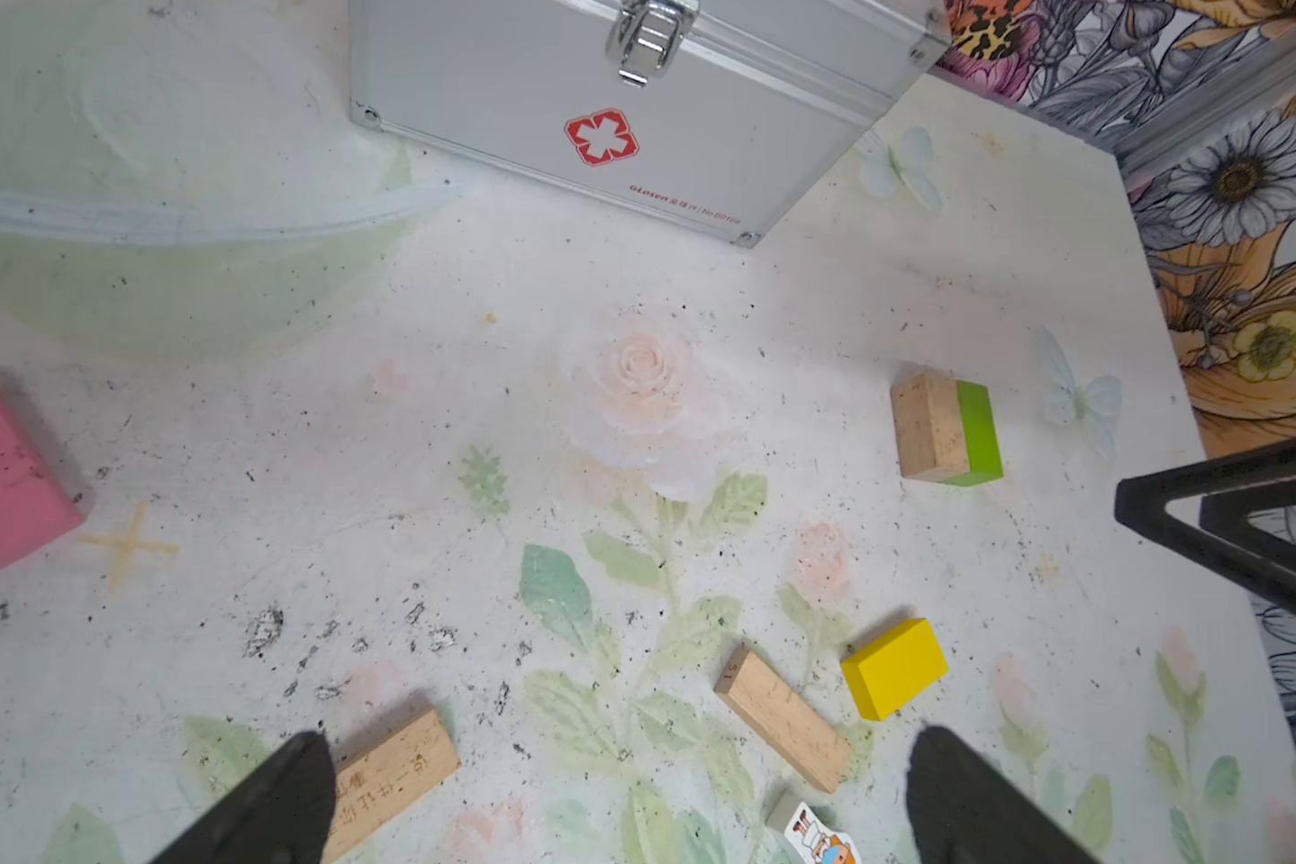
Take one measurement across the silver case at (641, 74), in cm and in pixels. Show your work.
Real size ≈ 27.2 cm
Opposite edges: (348, 74), (920, 74)
Size in pixels = 920 − 348 = 572 px
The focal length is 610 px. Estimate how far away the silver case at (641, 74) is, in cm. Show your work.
Distance = focal length × real size / size in pixels = 610 × 27.2 / 572 = 29.0 cm
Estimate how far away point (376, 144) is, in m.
0.327
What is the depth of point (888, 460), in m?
0.402
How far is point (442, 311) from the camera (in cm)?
31.4
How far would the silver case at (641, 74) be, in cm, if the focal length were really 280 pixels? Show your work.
Distance = focal length × real size / size in pixels = 280 × 27.2 / 572 = 13.3 cm
